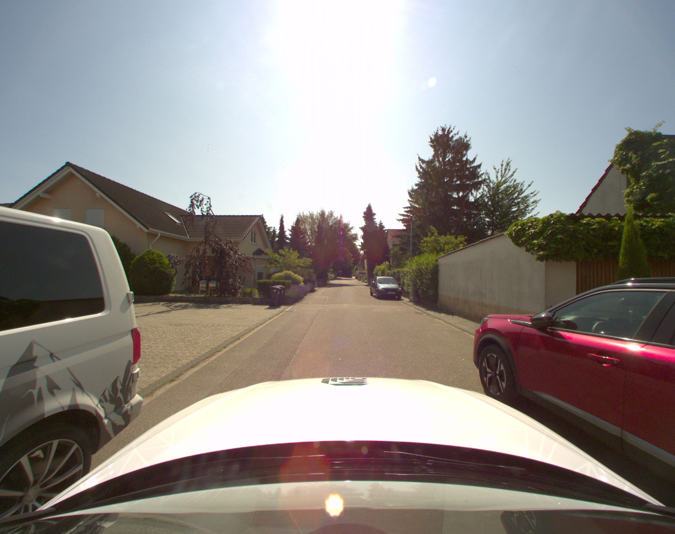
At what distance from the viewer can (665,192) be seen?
22.6 feet

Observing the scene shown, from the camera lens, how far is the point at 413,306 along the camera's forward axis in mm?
13542

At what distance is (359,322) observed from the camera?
8.68 meters

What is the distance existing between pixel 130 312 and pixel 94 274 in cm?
42

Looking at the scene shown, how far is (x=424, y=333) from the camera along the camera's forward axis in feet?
23.4

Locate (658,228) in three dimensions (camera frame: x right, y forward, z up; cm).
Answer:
(611, 524, 72)

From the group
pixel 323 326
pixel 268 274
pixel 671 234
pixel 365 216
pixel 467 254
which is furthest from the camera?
pixel 365 216

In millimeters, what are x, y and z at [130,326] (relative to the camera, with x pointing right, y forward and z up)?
(-1647, 2222, -467)

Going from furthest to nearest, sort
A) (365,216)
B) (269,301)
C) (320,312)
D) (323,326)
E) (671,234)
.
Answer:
1. (365,216)
2. (269,301)
3. (320,312)
4. (323,326)
5. (671,234)

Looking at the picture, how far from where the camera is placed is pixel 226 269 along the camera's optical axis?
1459 cm

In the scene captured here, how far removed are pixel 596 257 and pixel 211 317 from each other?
10.7m

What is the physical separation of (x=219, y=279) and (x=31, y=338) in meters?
14.1

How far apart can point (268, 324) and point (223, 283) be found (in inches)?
308

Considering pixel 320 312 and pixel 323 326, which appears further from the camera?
pixel 320 312

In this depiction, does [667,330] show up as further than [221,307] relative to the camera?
No

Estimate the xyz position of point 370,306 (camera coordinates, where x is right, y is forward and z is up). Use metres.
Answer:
(1.51, 12.79, -1.81)

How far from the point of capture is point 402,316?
32.8 feet

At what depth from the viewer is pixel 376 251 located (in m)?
42.9

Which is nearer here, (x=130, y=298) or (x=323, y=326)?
(x=130, y=298)

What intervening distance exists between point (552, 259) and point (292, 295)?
11079 mm

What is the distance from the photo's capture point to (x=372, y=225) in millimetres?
45815

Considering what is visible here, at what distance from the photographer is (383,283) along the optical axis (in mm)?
17998

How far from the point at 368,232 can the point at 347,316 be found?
3553 centimetres
